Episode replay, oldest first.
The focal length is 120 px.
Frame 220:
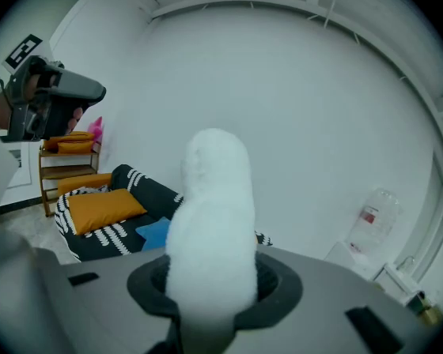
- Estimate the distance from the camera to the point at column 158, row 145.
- 926 mm
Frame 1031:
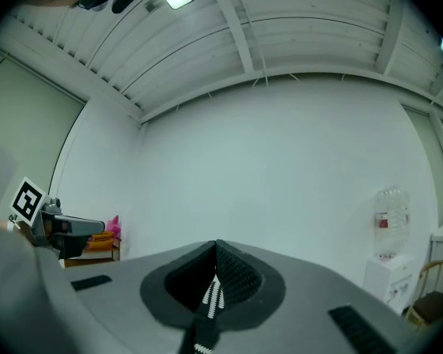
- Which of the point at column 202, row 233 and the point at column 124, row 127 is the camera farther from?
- The point at column 124, row 127
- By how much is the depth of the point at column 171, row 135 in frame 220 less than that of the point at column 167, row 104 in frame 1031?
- 635 mm
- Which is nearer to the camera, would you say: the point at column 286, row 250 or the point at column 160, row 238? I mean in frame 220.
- The point at column 160, row 238
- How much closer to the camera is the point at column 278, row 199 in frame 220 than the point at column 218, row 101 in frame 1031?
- 646 mm
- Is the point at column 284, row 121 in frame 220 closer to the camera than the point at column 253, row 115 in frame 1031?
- Yes
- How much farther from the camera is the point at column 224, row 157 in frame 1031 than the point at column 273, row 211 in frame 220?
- 334 mm
